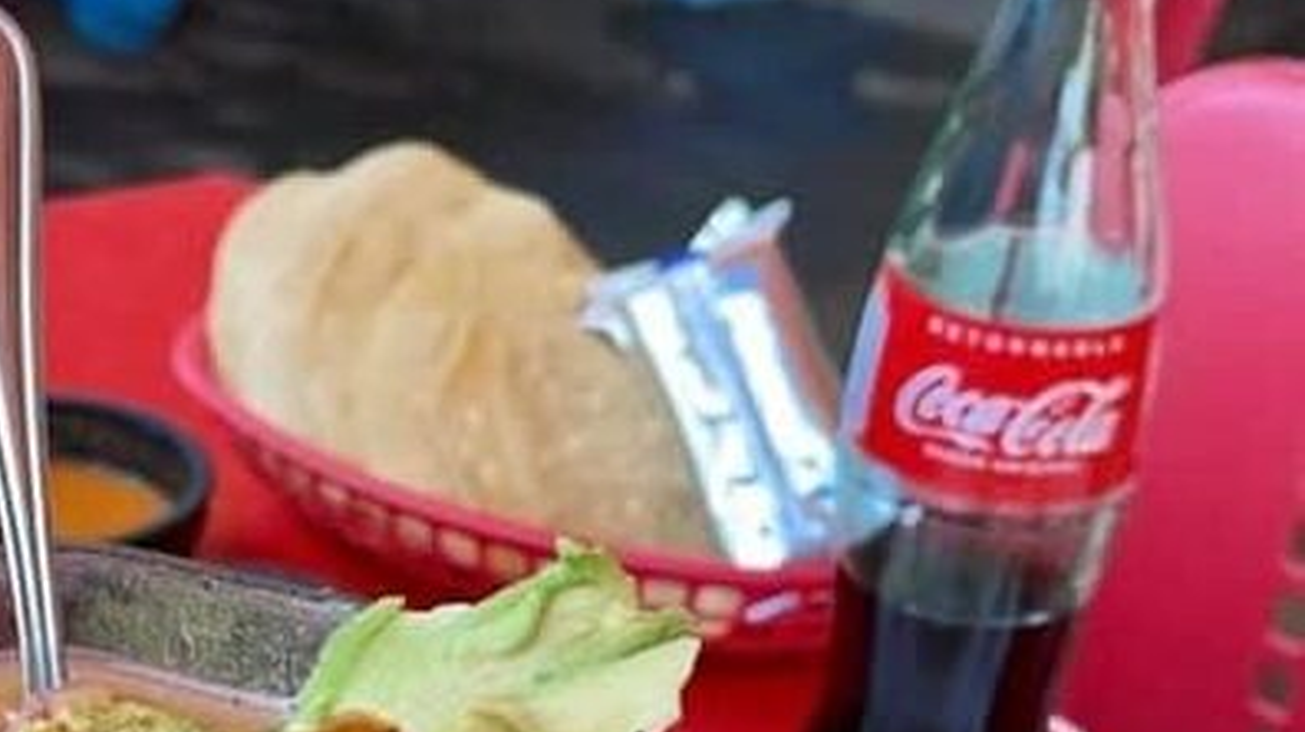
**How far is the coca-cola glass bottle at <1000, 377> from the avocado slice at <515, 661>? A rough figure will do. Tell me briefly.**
10 inches or so.

